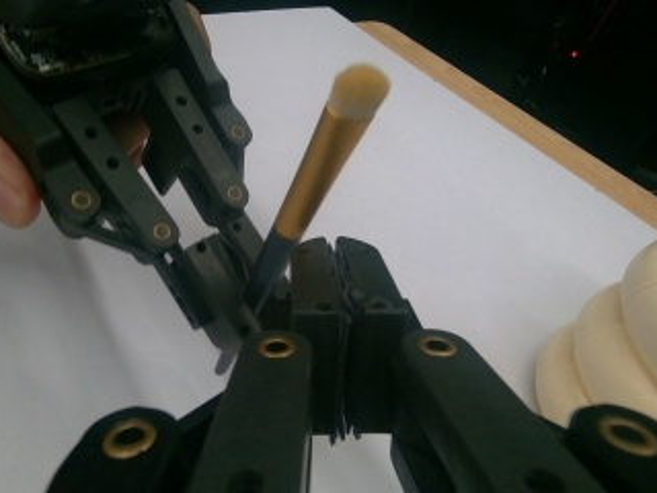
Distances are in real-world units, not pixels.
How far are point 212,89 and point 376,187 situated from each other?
0.673ft

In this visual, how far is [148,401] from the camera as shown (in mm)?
189

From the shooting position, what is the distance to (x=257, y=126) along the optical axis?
353 millimetres

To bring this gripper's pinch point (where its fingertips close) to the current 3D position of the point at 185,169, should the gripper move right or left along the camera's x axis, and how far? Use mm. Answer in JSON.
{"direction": "left", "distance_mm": 47}

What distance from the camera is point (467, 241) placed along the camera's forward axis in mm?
316

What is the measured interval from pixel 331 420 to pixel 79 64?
0.370ft

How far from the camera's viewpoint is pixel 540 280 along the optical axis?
12.05 inches

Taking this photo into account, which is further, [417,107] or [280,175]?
[417,107]

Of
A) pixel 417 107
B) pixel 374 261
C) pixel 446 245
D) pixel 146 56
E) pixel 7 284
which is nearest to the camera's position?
pixel 374 261

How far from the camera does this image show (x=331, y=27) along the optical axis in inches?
20.80

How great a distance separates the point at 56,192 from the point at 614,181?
49.1 cm

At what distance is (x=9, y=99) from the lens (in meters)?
0.105

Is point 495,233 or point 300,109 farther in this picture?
point 300,109

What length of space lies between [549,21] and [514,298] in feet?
4.776

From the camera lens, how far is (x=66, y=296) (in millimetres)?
212

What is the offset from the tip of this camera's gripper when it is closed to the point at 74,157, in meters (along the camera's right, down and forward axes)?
(-0.069, -0.033, 0.004)

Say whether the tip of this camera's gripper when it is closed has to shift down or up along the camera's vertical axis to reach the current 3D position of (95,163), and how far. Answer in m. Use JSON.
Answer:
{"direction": "up", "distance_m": 0.031}

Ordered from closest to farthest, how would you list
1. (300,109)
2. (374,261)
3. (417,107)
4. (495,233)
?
(374,261) < (495,233) < (300,109) < (417,107)

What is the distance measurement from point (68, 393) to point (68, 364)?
0.046 feet

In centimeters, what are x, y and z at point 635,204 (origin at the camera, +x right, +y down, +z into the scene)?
(28.1, -3.9, 43.1)

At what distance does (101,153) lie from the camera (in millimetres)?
117

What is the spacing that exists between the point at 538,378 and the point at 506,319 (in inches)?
2.05

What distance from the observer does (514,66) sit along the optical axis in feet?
5.012

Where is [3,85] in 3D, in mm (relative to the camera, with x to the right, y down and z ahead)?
(-82, -41, 105)

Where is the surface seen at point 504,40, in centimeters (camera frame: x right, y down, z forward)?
(57.2, -67.6, 150.4)

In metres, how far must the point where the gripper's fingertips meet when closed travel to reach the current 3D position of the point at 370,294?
0.030

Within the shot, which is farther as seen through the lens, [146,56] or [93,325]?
[93,325]
